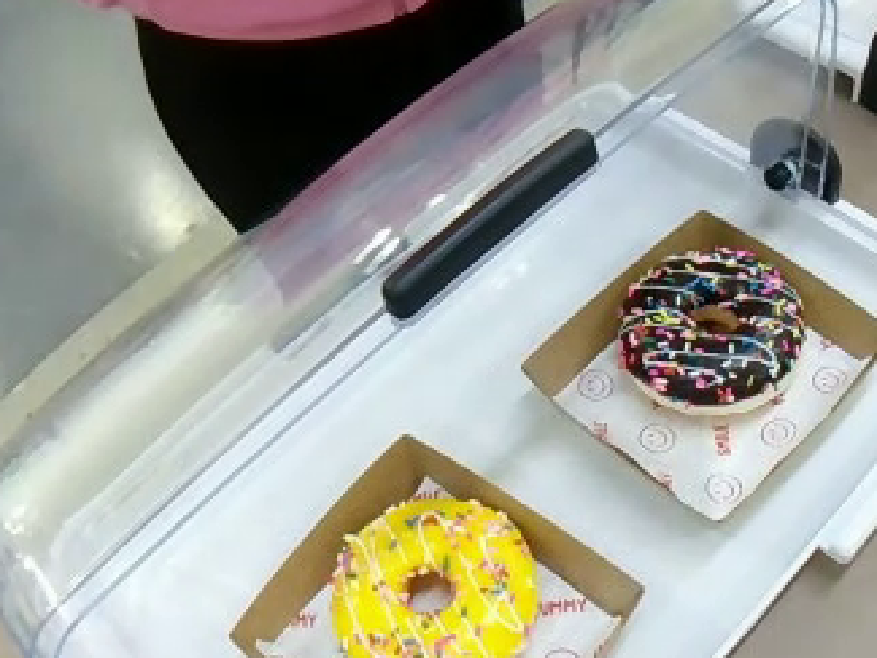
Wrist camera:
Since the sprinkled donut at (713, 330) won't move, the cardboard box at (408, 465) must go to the right in the image to meet it.
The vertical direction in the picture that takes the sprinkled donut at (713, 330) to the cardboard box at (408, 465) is down.
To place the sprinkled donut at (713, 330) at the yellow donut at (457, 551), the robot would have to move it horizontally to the left in the image.
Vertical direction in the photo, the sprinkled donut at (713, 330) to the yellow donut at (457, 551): down.
